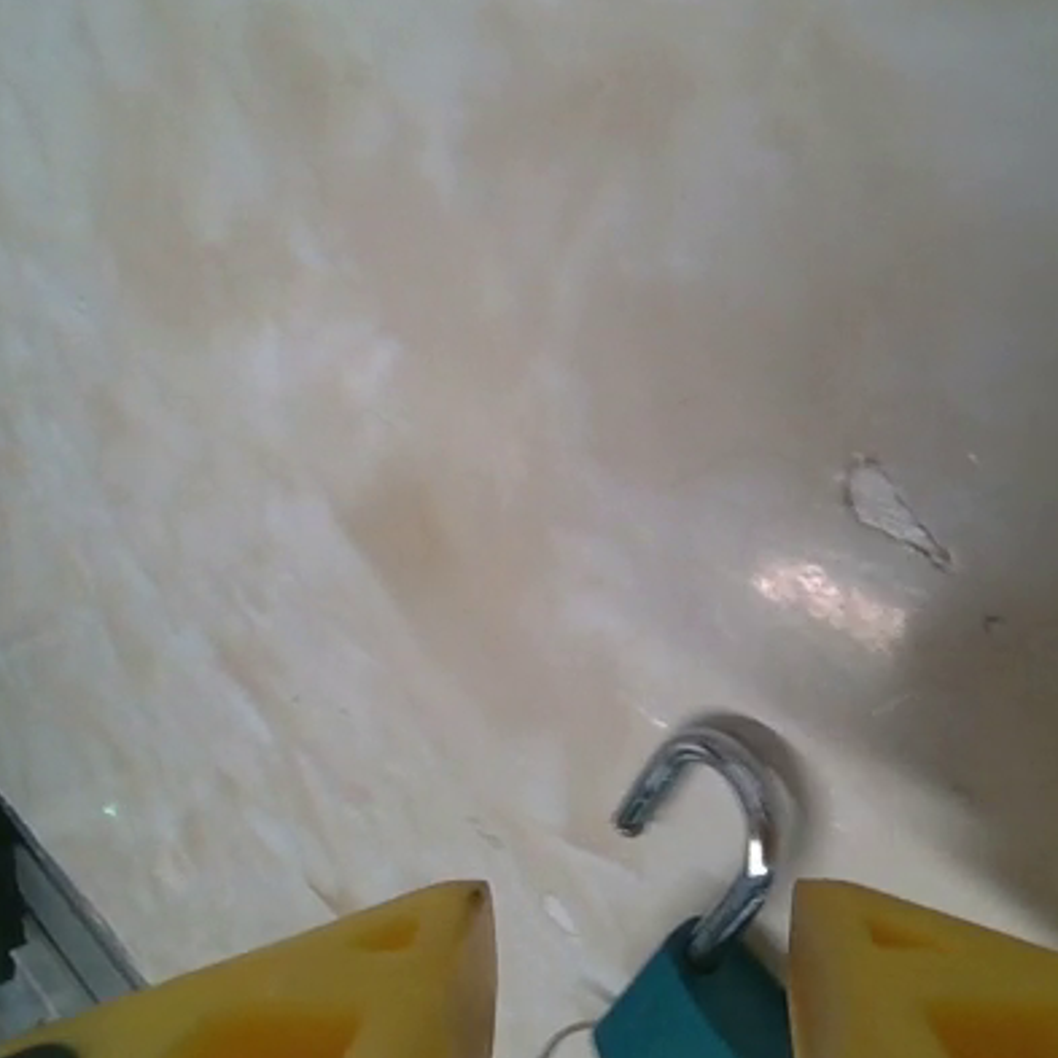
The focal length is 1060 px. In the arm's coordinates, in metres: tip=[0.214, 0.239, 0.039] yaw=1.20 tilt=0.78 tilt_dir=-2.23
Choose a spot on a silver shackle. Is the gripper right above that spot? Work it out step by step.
Silver shackle: at (760, 833)
Spot straight below the gripper: (813, 821)
Offset right in the picture ≈ -0.005 m
Offset up in the picture ≈ -0.003 m
Picture right, in the arm's axes = (cos(yaw), sin(yaw)) = (cos(1.20), sin(1.20)) = (0.362, 0.932)
Picture up, in the arm's axes = (-sin(yaw), cos(yaw)) = (-0.932, 0.362)
Move = offset right × picture right + offset up × picture up = -0.005 × (0.362, 0.932) + (-0.003) × (-0.932, 0.362) = (0.001, -0.006) m
Goal = tip + move = (0.214, 0.239) + (0.001, -0.006) = (0.215, 0.233) m
Length of the move = √(0.001² + (-0.006)²) = 0.006 m
Lined up (within 0.02 m)? 0.006 < 0.02, so yes
